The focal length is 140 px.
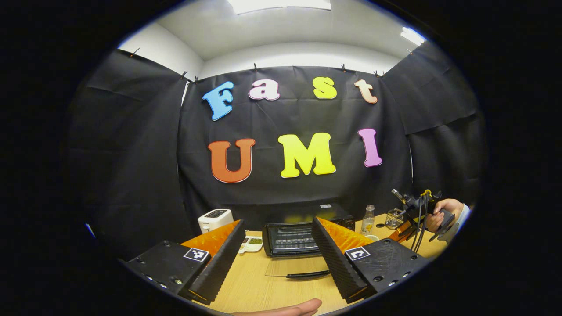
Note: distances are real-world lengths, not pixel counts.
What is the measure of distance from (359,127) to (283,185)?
26.42 inches

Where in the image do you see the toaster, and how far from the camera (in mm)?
(215, 219), 543 mm

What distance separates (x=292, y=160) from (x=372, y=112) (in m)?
0.71

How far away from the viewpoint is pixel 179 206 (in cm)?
71.3

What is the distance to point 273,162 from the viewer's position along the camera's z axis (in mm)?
844

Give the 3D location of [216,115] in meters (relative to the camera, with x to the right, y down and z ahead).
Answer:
(-0.441, -0.367, 0.876)

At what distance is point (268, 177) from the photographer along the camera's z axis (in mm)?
829

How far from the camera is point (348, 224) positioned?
1.331ft

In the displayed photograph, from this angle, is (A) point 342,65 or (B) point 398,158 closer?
(B) point 398,158

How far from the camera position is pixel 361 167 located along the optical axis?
2.559 feet

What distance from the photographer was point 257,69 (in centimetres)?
91.5

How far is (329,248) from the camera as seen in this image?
0.08 m

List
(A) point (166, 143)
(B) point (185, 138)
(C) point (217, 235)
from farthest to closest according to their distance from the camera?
(B) point (185, 138)
(A) point (166, 143)
(C) point (217, 235)

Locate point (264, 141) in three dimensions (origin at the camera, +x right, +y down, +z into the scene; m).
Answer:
(-0.088, -0.137, 0.867)

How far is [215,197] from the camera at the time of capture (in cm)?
81.2

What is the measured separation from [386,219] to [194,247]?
86.1 centimetres

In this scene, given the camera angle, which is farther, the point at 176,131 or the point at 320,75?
the point at 320,75

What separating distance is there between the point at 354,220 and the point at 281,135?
679 mm
